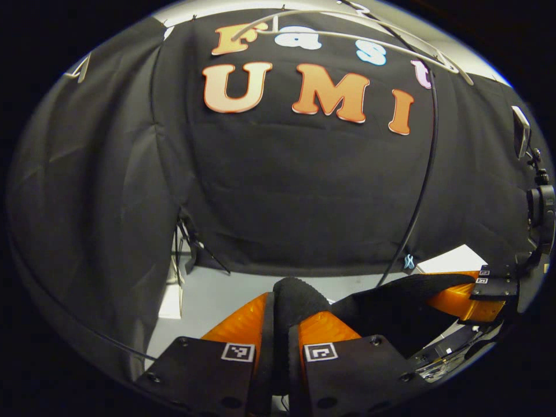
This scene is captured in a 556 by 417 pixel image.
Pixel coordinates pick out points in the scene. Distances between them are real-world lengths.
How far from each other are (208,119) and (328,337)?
2.819 ft

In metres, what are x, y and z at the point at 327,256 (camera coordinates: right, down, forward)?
(0.278, 0.308, 0.982)

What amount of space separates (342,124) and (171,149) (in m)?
0.773

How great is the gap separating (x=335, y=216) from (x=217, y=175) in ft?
1.931

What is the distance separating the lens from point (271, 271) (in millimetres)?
996

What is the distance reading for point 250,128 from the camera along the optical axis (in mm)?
687

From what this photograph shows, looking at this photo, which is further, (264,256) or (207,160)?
(264,256)

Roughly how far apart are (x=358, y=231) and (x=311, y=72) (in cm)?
90.6

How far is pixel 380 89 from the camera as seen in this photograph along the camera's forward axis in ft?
1.933

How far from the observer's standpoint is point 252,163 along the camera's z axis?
74.8 centimetres

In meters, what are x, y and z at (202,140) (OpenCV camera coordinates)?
(-0.332, -0.340, 0.717)

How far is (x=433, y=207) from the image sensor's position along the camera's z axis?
690mm

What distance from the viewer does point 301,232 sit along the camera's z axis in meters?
0.897

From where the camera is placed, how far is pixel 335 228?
2.923 feet

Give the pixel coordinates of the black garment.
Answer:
(397,300)

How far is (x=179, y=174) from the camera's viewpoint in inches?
30.72

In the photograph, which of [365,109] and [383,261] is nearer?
[365,109]
